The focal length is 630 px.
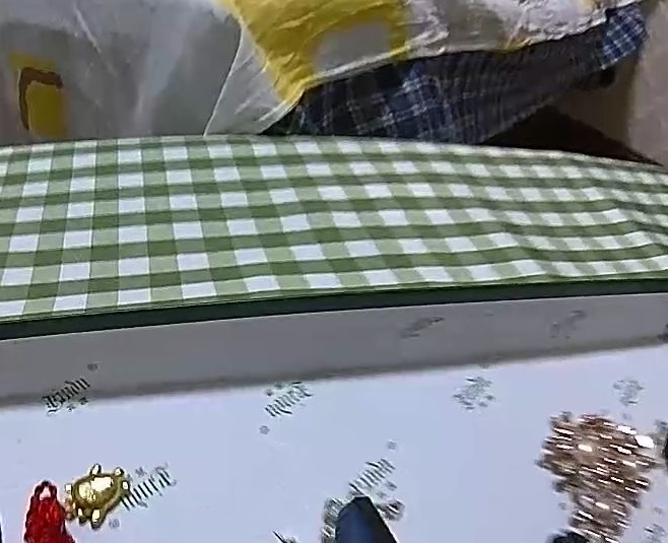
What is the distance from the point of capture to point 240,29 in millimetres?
399

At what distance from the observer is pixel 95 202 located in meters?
0.337

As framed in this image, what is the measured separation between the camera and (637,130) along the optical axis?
1600 mm

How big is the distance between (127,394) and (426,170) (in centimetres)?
26.9

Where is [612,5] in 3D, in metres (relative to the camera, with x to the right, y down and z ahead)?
(0.678, -0.617, 1.262)

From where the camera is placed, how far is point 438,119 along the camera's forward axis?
0.623 m

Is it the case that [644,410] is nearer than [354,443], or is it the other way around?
[354,443]

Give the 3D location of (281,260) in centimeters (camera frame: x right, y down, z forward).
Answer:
(-2.6, -0.6, 31.1)

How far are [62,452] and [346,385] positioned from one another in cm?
10.3

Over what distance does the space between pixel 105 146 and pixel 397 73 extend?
299 millimetres

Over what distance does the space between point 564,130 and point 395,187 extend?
1.472 m

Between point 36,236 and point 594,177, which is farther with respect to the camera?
point 594,177

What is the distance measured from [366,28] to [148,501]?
1.486ft

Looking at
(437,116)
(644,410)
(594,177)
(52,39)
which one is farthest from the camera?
(437,116)

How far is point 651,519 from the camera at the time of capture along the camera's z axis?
200 mm

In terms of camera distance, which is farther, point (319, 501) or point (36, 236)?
point (36, 236)

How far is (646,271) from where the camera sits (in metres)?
0.353

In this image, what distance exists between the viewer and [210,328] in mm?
204

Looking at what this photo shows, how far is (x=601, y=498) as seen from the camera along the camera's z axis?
204 millimetres

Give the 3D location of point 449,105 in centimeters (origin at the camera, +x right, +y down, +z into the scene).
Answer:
(13.5, -18.6, 68.3)

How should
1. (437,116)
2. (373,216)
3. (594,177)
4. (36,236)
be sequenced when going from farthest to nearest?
(437,116), (594,177), (373,216), (36,236)

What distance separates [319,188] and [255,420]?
0.195m

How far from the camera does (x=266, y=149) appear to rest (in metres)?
0.408
